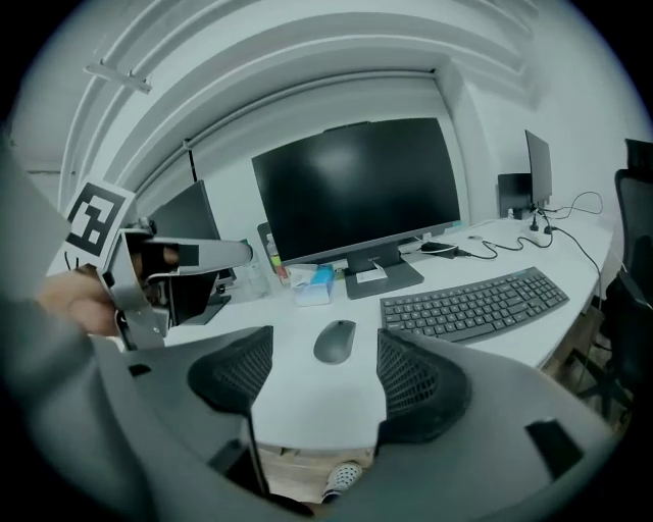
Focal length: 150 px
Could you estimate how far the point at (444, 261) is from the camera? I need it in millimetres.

Around 421 millimetres.

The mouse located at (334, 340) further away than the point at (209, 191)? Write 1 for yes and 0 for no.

0

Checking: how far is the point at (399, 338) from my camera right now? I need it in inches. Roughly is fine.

Around 3 inches.

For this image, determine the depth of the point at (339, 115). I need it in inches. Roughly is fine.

Around 27 inches.

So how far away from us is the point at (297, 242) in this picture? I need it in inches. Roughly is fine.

Around 16 inches.

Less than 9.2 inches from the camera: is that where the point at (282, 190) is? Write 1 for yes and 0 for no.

0

